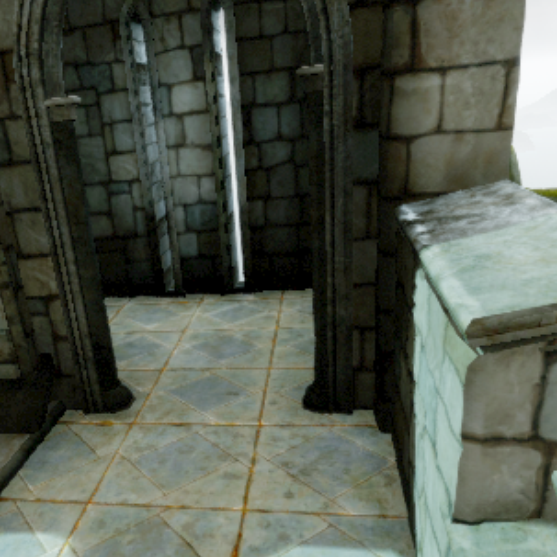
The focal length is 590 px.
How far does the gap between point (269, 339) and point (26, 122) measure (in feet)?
10.7

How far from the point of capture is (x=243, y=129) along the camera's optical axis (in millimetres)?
7448

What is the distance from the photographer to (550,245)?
2523 millimetres

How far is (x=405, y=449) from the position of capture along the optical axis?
3.60 m

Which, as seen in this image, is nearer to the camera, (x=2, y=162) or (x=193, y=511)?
(x=193, y=511)

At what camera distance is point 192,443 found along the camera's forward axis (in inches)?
172

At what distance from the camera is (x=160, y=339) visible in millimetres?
6514

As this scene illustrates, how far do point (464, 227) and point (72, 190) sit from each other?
2.84 meters

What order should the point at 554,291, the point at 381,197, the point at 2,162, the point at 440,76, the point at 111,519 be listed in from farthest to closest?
the point at 2,162 > the point at 381,197 > the point at 440,76 > the point at 111,519 > the point at 554,291

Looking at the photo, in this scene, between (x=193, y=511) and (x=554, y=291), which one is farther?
(x=193, y=511)

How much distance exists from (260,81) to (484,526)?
6.08 meters

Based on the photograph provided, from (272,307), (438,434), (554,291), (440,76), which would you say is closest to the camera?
(554,291)

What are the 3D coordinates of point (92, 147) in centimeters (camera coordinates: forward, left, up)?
(759, 242, 164)

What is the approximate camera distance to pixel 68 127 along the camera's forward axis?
4359mm

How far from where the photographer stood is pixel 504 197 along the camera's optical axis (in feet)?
11.4

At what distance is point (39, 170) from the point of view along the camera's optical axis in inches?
169

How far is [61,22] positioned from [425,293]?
317cm

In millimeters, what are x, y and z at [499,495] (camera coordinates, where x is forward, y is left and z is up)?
(2177, -784, -796)

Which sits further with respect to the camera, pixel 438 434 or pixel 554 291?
pixel 438 434

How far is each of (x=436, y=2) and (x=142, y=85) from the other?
4.75m

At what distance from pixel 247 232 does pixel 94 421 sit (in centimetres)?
370

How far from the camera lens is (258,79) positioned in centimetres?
729

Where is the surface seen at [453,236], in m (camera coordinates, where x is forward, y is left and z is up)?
(2.99, -0.80, 0.17)
